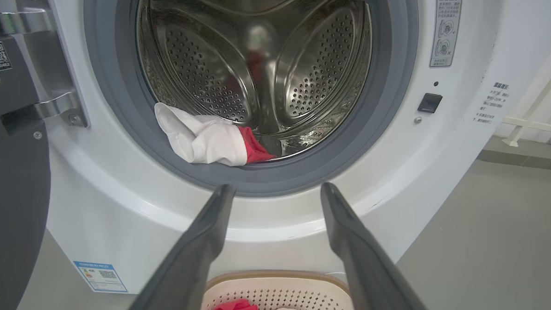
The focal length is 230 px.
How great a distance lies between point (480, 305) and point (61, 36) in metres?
0.942

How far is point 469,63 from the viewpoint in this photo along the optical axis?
223mm

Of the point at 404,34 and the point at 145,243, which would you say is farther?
the point at 145,243

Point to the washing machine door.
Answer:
[11, 200]

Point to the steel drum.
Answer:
(211, 61)

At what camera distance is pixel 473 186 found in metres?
1.015

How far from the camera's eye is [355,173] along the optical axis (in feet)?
0.988

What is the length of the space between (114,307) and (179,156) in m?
0.346

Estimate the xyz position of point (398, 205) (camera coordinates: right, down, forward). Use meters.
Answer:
(0.172, 0.071, 0.307)

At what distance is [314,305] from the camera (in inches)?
16.66

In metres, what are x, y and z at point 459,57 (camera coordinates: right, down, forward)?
(0.184, -0.097, 0.223)

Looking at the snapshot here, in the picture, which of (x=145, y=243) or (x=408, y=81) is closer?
(x=408, y=81)

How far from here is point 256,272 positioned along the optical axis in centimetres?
37.7

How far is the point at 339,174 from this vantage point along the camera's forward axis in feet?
1.000

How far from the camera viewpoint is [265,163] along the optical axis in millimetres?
321

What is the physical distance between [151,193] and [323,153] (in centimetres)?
25.4

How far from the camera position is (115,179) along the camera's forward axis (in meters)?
0.292

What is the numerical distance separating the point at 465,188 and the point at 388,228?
95.4cm

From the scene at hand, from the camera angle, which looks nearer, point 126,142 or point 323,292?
point 126,142
